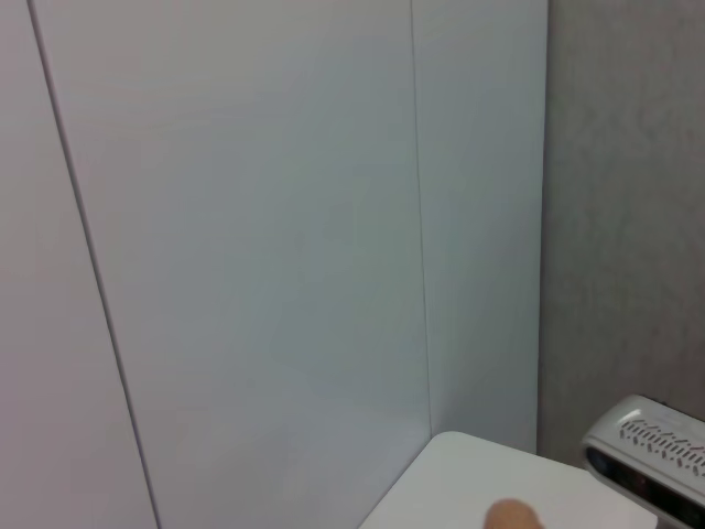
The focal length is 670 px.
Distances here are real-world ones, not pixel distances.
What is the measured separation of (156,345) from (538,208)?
0.713m

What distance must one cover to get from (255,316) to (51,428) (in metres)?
0.169

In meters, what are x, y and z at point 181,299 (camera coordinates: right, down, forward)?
(-0.107, 0.021, 0.440)

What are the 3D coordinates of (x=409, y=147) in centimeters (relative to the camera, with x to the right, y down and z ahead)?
(6.3, -11.8, 66.0)

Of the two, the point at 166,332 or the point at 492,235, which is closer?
the point at 166,332

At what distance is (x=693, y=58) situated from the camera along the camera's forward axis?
832mm

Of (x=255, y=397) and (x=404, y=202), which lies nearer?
(x=255, y=397)

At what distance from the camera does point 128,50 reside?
380 millimetres

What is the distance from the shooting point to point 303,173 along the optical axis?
0.528 meters

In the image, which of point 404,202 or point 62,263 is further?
point 404,202

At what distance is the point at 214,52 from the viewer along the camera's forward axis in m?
0.433

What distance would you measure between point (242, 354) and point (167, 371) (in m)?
0.071

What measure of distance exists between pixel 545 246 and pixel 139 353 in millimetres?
759

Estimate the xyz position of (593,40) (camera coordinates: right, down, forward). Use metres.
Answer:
(0.326, -0.300, 0.893)

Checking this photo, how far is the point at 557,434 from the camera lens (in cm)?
114.7

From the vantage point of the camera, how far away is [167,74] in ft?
1.330

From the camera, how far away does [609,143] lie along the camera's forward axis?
0.925m

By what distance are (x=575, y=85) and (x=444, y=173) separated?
1.052 ft

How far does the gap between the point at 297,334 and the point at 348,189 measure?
13.4cm

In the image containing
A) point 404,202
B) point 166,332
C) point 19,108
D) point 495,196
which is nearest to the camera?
point 19,108

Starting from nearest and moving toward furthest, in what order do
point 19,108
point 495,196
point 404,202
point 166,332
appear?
point 19,108 → point 166,332 → point 404,202 → point 495,196

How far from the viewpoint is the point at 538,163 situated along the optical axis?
3.177 ft

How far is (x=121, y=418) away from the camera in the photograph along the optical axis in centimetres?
41.4
